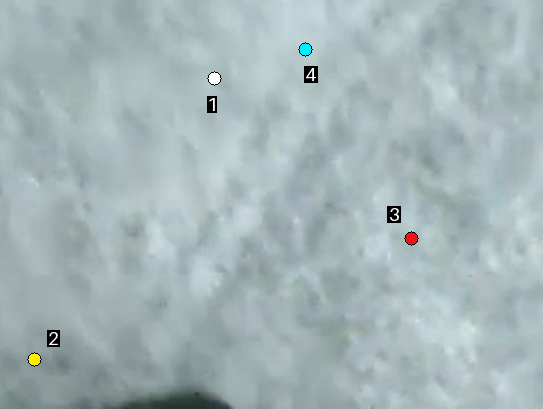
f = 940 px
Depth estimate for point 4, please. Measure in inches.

4.5

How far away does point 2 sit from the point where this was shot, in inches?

4.8

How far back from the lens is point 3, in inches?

4.7

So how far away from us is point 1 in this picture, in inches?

4.5

